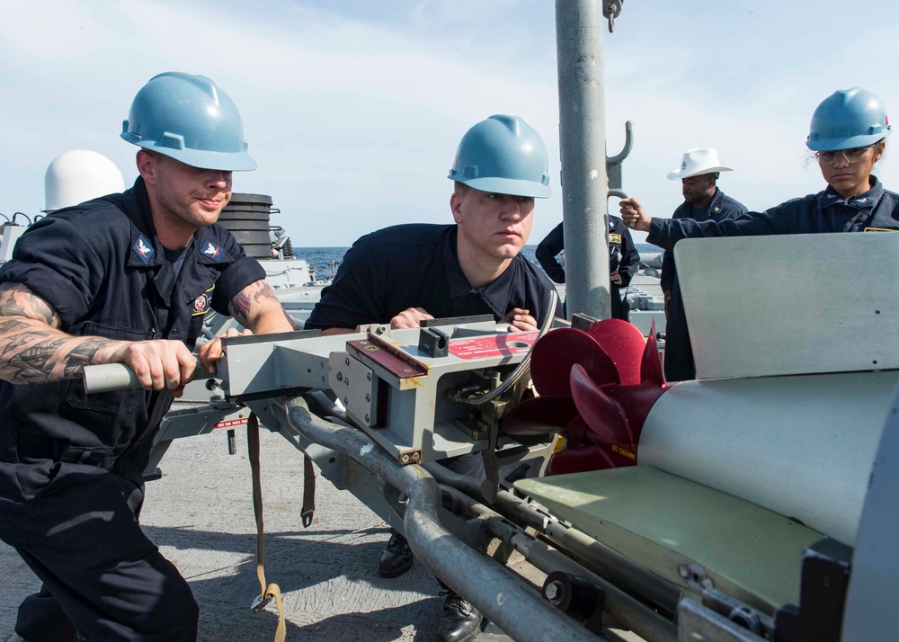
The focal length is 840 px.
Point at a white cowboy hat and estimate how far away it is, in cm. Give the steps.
Location: (698, 164)
Edge pixels: (668, 173), (717, 158)
Span in pixels = √((717 - 668)² + (173 - 158)²) = 51 px
Real span ≈ 28.6 cm
Distance from the camera = focal length · real span / span in pixels = 840 · 28.6 / 51 = 471.1 cm
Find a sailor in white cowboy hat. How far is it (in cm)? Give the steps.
Location: (696, 209)
Edge pixels: (669, 379), (707, 147)
Span in pixels = √((707 - 669)² + (379 - 147)²) = 235 px
Real span ≈ 126.0 cm
Distance from the camera = focal length · real span / span in pixels = 840 · 126.0 / 235 = 450.4 cm
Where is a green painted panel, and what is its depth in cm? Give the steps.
Location: (682, 530)
Edge pixels: (518, 482), (798, 568)
Span in pixels = √((798 - 518)² + (568 - 482)²) = 293 px
Real span ≈ 56.2 cm
Distance from the camera = focal length · real span / span in pixels = 840 · 56.2 / 293 = 161.1 cm
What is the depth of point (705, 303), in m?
1.750
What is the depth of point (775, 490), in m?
1.609
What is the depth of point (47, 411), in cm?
223.9
